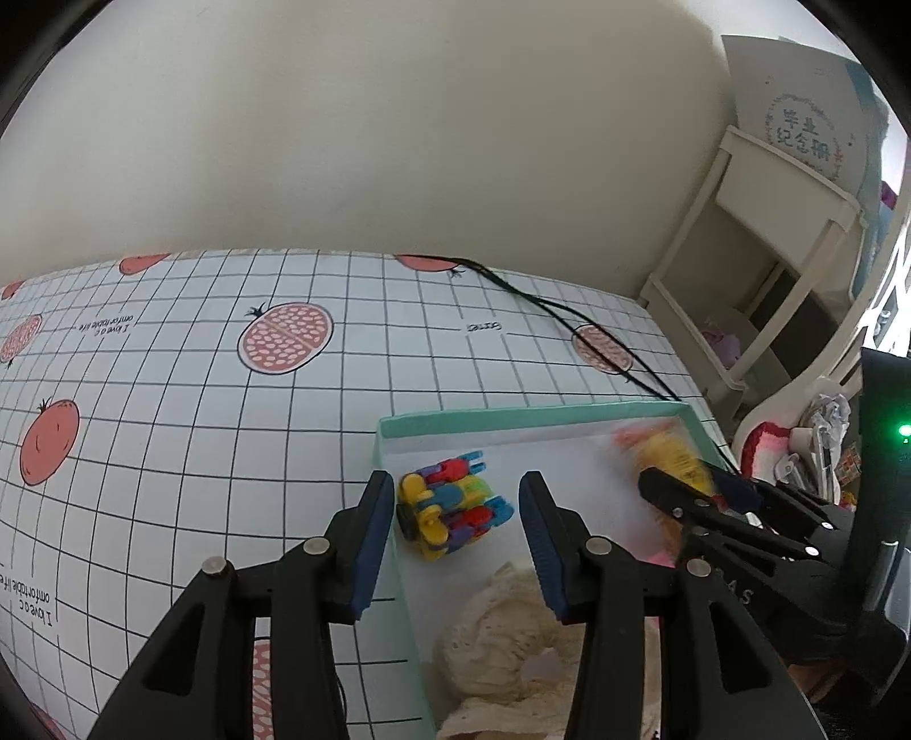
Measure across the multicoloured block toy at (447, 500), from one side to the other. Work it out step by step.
True span ≈ 3.6 cm
Edge pixels: (430, 465), (469, 543)
Span in the image = √((469 − 430)² + (543 − 465)²) = 87 px
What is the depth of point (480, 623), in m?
0.101
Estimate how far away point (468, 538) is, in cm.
13.1
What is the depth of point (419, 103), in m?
0.255
